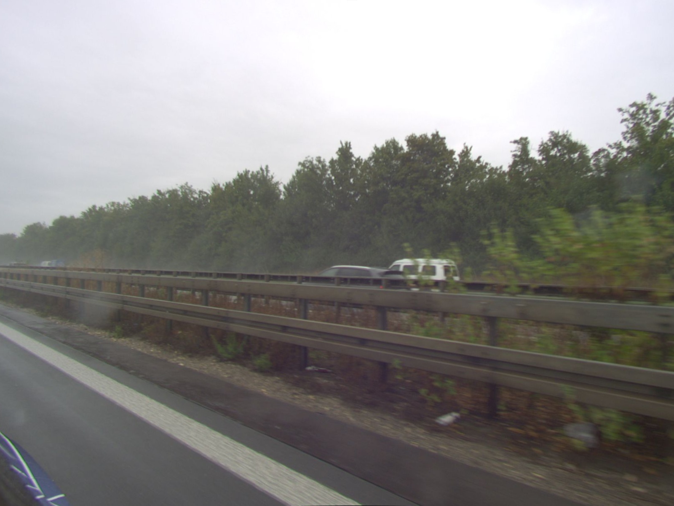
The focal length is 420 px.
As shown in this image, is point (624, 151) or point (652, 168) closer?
point (652, 168)

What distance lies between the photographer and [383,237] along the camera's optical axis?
123 ft

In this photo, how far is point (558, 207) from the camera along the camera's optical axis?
2619cm

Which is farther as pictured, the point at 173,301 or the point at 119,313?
the point at 119,313

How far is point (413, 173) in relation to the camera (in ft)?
123

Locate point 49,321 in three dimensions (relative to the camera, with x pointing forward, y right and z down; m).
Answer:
(10.64, -7.04, 1.64)

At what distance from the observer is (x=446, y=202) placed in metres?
32.9

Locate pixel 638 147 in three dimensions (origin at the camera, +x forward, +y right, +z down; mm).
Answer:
(26164, 19403, -6575)

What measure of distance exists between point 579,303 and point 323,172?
39.5 meters

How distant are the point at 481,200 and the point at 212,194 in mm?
43135

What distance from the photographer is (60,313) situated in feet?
39.1

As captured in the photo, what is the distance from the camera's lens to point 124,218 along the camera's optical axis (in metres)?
77.4

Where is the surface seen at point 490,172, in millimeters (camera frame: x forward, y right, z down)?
(35700, 13321, -6788)

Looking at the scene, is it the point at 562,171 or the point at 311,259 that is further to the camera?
the point at 311,259

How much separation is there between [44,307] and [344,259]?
2723 cm

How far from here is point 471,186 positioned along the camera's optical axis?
31.5 metres

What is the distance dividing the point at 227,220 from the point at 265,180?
7.31 m

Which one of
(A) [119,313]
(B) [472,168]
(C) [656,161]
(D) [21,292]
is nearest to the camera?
(A) [119,313]

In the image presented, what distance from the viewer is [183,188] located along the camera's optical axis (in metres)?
68.0

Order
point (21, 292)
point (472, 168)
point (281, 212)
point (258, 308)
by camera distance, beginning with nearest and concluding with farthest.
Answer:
point (258, 308), point (21, 292), point (472, 168), point (281, 212)

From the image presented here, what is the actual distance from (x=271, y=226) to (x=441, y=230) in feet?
70.2

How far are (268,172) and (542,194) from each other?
1377 inches

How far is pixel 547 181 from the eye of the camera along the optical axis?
29.8 metres
